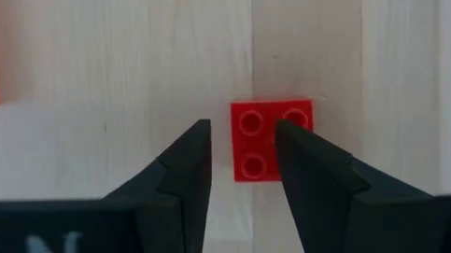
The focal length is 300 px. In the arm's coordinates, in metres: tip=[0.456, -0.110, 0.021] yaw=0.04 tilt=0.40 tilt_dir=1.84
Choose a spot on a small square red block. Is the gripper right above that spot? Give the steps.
Small square red block: at (272, 139)
Spot straight below the gripper: (245, 133)
Offset right in the picture ≈ 0.010 m
Offset up in the picture ≈ -0.002 m
Picture right, in the arm's axes = (cos(yaw), sin(yaw)) = (cos(0.04), sin(0.04)) = (0.999, 0.040)
Picture up, in the arm's axes = (-sin(yaw), cos(yaw)) = (-0.040, 0.999)
Move = offset right × picture right + offset up × picture up = 0.010 × (0.999, 0.040) + (-0.002) × (-0.040, 0.999) = (0.010, -0.002) m
Target = tip + move = (0.456, -0.110) + (0.010, -0.002) = (0.466, -0.112) m
Length of the move = √(0.010² + (-0.002)²) = 0.010 m
Lined up (within 0.02 m)? 0.010 < 0.02, so yes
